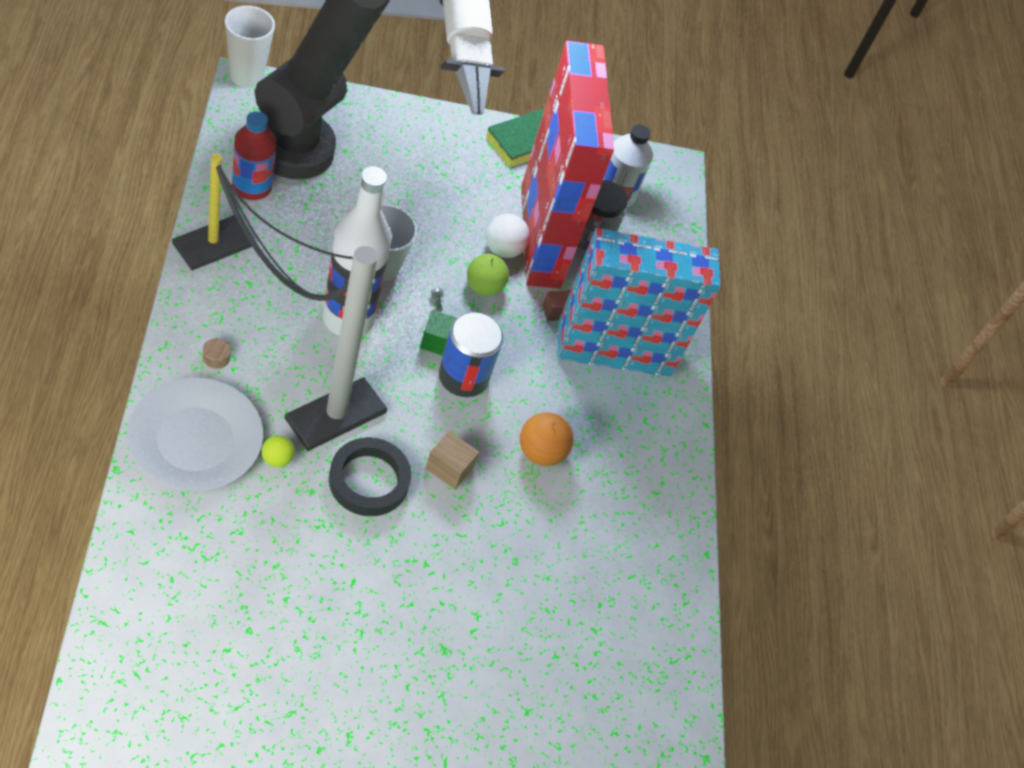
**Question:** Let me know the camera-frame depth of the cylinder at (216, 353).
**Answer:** 1.83 m

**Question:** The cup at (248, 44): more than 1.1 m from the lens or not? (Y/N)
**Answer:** Y

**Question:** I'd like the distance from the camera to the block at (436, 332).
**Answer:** 1.90 m

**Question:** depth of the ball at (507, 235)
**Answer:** 2.01 m

